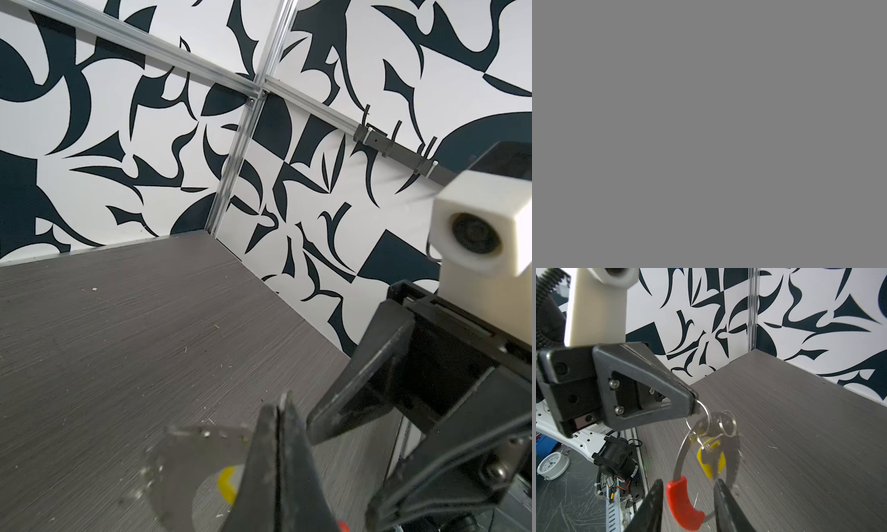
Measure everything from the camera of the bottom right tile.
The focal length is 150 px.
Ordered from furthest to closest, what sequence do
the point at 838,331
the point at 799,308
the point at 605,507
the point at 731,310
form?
the point at 731,310 > the point at 799,308 > the point at 838,331 > the point at 605,507

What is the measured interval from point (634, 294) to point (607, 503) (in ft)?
2.097

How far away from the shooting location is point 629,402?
116 millimetres

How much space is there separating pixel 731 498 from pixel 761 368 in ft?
2.320

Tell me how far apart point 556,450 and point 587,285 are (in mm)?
799

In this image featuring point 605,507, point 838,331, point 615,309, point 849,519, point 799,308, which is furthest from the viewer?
point 799,308

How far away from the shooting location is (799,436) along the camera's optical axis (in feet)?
1.549

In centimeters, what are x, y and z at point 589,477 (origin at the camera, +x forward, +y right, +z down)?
(44.9, -42.5, 25.3)

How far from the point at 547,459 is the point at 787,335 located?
107.8 cm

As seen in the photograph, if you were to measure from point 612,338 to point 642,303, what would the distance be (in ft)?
1.644

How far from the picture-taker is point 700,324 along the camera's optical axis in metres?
0.671

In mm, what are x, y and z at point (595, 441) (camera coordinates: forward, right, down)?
(347, -308, 102)

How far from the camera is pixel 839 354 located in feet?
1.899

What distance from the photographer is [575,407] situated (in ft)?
0.317

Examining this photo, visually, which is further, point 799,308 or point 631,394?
point 799,308

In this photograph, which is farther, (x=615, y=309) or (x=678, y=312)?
(x=678, y=312)

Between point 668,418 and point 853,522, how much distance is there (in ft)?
1.453

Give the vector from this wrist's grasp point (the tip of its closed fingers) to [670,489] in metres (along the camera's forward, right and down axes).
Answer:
(0.005, -0.013, 0.007)

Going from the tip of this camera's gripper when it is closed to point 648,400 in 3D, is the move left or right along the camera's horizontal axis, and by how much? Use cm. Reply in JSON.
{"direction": "left", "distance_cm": 4.4}

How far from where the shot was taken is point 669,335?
0.617 meters

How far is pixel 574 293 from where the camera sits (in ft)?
0.282

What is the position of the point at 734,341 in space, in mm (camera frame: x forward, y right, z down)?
(827, 117, -297)

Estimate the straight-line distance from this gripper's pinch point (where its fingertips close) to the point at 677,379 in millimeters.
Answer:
67

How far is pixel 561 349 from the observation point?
80mm

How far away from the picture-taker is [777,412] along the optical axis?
53.8 cm

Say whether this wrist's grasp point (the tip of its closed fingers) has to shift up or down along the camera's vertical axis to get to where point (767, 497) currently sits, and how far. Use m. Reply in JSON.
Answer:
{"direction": "down", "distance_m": 0.167}

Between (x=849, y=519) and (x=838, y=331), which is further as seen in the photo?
(x=838, y=331)
